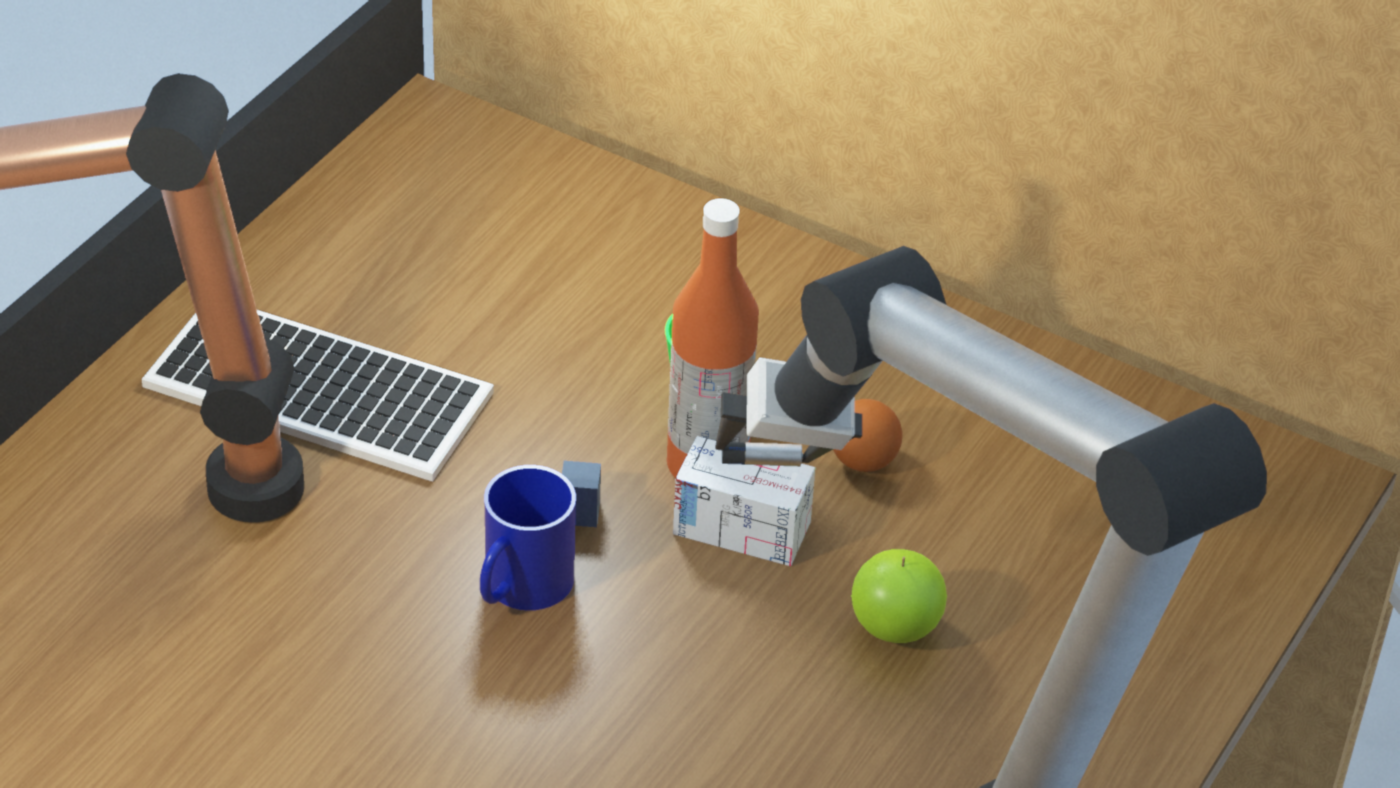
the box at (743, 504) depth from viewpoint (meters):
2.73
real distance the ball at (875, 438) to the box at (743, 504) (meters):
0.15
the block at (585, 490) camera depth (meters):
2.75
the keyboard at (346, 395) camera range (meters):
2.87
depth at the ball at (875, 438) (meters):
2.81
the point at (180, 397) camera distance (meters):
2.88
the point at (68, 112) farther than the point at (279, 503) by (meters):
1.94
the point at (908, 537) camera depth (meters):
2.79
